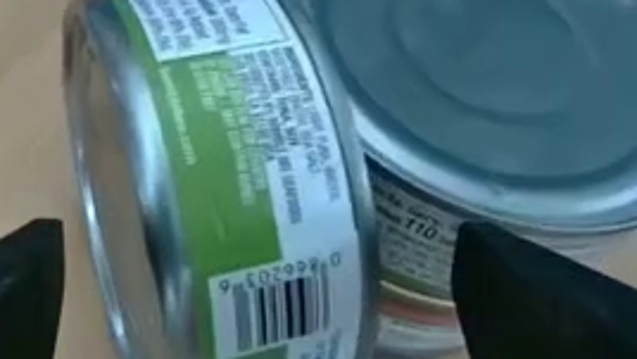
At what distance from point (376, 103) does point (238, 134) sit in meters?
0.030

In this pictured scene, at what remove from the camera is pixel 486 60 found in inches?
5.74

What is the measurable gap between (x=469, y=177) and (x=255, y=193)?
0.038 m

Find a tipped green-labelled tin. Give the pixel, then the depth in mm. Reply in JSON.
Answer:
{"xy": [210, 203], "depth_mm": 109}

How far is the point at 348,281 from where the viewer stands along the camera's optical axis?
0.385 feet

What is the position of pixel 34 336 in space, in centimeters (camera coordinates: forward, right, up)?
(9.3, -3.6, -2.0)

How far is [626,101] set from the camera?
151 millimetres

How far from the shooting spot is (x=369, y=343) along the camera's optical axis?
0.418 ft

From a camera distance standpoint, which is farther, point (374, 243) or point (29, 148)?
point (29, 148)

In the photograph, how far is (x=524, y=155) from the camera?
0.445ft

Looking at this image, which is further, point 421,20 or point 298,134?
point 421,20

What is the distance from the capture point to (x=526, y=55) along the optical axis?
0.150 m

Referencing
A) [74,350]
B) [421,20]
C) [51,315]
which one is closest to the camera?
[51,315]

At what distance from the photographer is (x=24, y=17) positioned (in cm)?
21.4

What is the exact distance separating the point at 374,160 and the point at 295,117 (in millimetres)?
17

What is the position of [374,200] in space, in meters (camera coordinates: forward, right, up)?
(0.130, 0.008, -0.003)

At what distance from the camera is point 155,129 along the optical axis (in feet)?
0.359
